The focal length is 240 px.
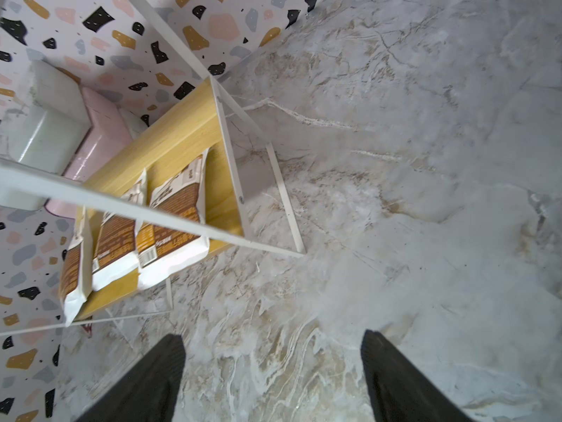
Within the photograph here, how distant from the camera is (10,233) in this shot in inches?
24.28

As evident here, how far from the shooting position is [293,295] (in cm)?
34.4

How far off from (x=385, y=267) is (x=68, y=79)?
0.665 meters

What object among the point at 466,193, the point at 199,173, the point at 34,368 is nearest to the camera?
the point at 199,173

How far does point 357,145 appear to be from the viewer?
1.152ft

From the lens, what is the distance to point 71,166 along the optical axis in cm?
42.6

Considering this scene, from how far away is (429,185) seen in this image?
29.8cm

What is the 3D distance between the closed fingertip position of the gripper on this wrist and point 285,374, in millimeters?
279

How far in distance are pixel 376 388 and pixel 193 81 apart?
0.641 metres

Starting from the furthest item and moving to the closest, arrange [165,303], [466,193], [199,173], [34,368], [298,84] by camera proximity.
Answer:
[34,368] > [165,303] > [298,84] > [466,193] > [199,173]

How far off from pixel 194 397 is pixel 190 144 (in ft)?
1.220

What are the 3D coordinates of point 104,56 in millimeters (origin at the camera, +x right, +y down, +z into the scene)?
(-361, -295, 470)

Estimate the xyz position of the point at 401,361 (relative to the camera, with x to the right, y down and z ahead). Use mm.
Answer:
(38, 44, 76)

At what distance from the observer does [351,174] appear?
346mm

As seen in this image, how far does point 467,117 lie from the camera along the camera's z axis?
0.296 metres

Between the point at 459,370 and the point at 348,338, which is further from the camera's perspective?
the point at 348,338

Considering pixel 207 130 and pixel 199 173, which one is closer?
pixel 199 173

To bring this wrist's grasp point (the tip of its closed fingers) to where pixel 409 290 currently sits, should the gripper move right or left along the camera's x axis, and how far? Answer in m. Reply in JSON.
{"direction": "right", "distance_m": 0.153}

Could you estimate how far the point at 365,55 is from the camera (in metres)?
0.378

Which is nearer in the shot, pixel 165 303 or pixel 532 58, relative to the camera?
pixel 532 58

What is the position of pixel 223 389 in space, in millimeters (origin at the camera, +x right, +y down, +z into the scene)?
(-89, 255, 360)

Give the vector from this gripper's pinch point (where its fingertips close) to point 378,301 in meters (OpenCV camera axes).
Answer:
(0.122, 0.053, 0.199)

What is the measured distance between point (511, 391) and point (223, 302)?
354 mm

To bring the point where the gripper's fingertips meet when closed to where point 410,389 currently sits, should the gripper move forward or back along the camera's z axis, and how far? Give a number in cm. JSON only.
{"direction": "back", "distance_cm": 2.9}

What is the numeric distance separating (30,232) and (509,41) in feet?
3.561

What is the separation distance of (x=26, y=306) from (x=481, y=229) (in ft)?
3.212

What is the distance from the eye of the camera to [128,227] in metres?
0.247
